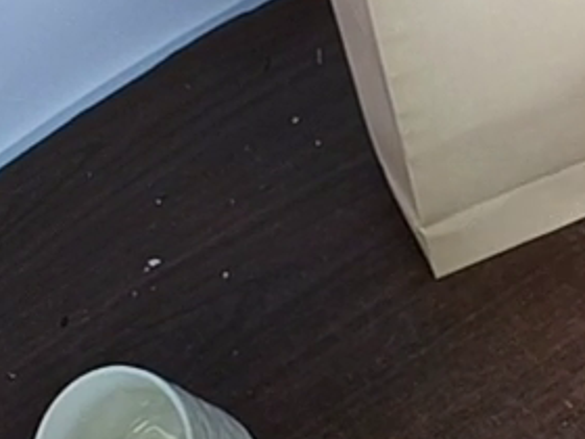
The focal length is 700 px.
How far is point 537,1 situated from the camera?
0.802 feet

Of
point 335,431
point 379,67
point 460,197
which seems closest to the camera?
point 379,67

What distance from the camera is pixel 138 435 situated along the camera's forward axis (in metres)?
0.370

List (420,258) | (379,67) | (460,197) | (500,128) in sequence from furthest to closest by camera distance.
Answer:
(420,258), (460,197), (500,128), (379,67)

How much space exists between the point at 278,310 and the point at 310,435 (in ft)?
0.264

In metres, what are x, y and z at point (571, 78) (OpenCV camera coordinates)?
(0.121, -0.063, 0.286)

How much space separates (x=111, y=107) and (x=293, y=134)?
169mm

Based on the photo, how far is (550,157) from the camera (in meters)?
0.334

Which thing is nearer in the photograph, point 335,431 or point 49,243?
point 335,431

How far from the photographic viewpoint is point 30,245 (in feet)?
1.667

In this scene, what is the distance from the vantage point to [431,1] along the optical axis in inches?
9.26

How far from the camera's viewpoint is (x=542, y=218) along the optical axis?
0.378m

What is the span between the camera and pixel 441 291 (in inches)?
15.53

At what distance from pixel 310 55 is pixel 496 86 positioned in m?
0.265

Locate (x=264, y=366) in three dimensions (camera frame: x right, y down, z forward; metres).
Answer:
(-0.017, 0.085, 0.403)

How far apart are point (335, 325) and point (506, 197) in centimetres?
12.4

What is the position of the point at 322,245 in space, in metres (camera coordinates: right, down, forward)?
(0.019, 0.016, 0.433)

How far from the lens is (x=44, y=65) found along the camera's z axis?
0.560m

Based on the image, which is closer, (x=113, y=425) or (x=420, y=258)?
(x=113, y=425)

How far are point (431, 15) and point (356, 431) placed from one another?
0.742 feet

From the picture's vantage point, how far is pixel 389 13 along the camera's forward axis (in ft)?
0.773

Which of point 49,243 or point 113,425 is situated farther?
point 49,243

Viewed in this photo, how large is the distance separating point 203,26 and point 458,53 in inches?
15.01
